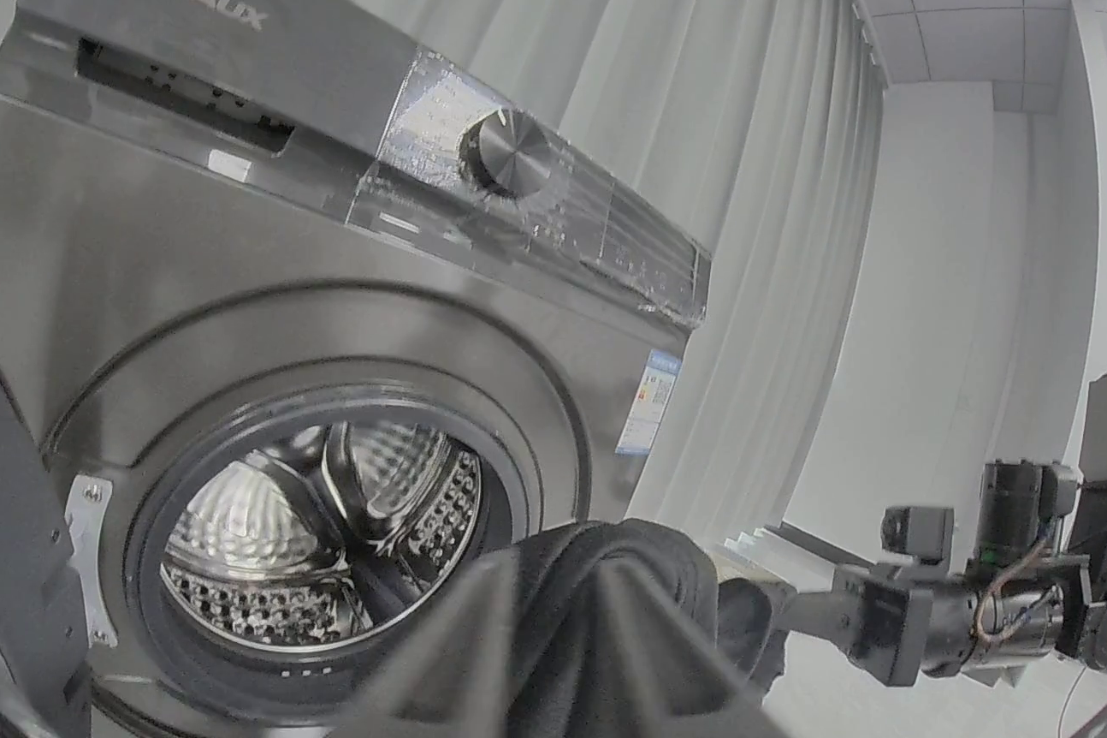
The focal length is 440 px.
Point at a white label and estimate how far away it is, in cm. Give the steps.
Location: (656, 386)
Opposite edges: (631, 455), (667, 354)
Size in the image = sqrt((667 - 631)**2 + (455 - 354)**2) = 107 px
Real size ~ 11.7 cm
Distance = focal length * real size / size in the image = 440 * 11.7 / 107 = 48.1 cm
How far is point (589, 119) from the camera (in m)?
0.88
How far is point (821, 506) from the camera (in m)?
2.04
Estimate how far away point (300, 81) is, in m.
0.20
